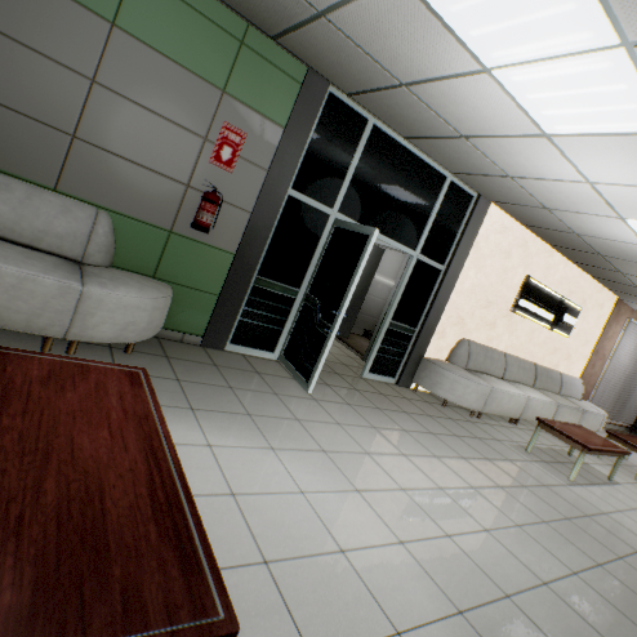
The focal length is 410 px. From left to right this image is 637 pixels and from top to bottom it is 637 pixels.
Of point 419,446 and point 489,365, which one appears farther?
point 489,365

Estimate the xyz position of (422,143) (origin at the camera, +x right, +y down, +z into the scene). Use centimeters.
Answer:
(134, -225, 510)

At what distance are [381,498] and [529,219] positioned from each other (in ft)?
17.3

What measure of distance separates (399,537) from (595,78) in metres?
3.31

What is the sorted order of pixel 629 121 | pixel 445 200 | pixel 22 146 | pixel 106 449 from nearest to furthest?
1. pixel 106 449
2. pixel 629 121
3. pixel 22 146
4. pixel 445 200

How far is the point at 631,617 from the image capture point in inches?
112

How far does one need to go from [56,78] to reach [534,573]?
5.31 metres

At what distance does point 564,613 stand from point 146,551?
2738 millimetres

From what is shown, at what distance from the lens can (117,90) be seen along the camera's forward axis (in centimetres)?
367

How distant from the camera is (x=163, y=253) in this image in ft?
14.2

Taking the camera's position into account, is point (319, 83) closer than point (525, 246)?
Yes

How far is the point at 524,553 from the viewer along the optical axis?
3125mm

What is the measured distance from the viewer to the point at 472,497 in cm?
374

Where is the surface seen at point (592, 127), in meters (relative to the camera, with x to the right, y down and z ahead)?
(2.22, -1.55, 3.11)

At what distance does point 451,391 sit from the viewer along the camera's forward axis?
636 cm

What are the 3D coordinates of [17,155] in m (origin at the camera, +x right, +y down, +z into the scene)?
(-2.46, -1.35, 3.52)

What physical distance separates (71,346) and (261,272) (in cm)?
213

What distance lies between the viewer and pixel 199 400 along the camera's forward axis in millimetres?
3527

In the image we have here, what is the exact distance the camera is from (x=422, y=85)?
3.65 metres

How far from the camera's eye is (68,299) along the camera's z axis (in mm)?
3237

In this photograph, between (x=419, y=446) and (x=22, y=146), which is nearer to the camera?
(x=22, y=146)

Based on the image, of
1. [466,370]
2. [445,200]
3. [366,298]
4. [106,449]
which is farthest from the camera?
[366,298]

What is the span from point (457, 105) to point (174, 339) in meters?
3.77
